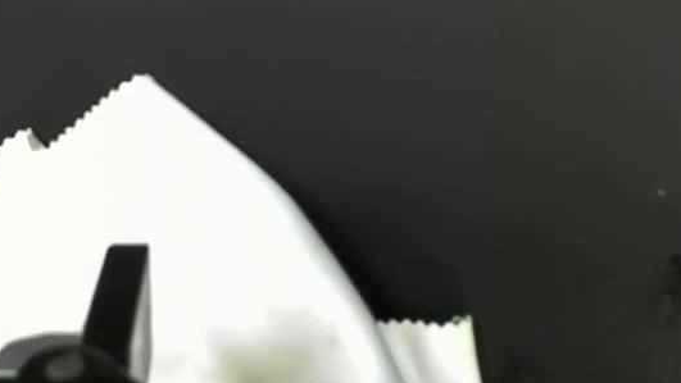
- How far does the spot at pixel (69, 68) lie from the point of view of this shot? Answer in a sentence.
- The spot at pixel (69, 68) sits 21.7cm from the camera.
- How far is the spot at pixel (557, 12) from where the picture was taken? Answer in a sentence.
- From the lens, the spot at pixel (557, 12) is about 20.4cm away.
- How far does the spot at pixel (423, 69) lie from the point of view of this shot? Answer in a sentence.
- The spot at pixel (423, 69) has a depth from the camera of 20.9cm.
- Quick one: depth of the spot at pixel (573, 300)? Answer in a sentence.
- Looking through the camera, the spot at pixel (573, 300) is about 21.7cm away.
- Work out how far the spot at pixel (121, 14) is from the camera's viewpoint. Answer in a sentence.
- Along the camera's viewing axis, the spot at pixel (121, 14) is 21.3cm out.
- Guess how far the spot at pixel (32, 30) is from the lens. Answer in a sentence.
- From the viewpoint of this photo, the spot at pixel (32, 30) is 21.6cm away.
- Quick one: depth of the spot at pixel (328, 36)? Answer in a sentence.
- From where the picture was taken, the spot at pixel (328, 36) is about 21.0cm away.
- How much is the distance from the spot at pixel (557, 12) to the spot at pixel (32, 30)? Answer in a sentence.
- distance from the spot at pixel (557, 12) to the spot at pixel (32, 30) is roughly 11.9cm
